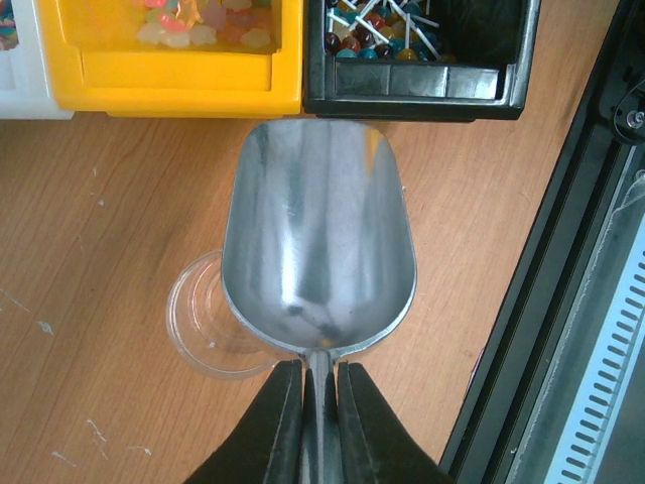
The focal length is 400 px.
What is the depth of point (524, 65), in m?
0.204
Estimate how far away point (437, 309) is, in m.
0.321
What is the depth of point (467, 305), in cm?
32.4
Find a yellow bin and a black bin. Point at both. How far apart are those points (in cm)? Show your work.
Yellow bin: pixel (117, 75), depth: about 19.0 cm
Black bin: pixel (489, 32), depth: about 22.4 cm
Difference in the image plane: about 20.0 cm
Depth difference = 22.4 - 19.0 = 3.4 cm
Straight-line distance = sqrt(difference in the image plane^2 + depth difference^2) = sqrt(20.0^2 + 3.4^2) = 20.3 cm
